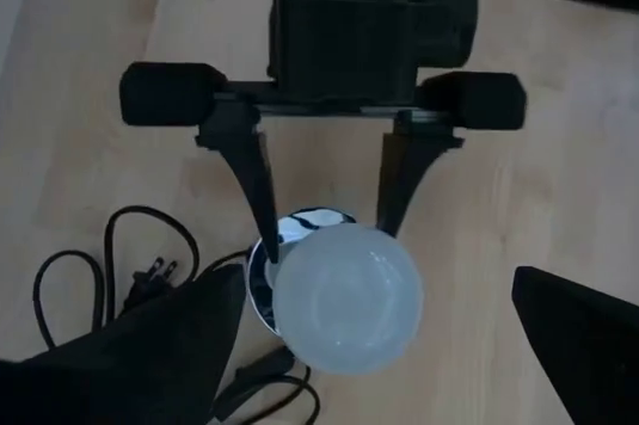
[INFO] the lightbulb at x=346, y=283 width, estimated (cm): 5.6
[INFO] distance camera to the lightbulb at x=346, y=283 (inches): 5.5
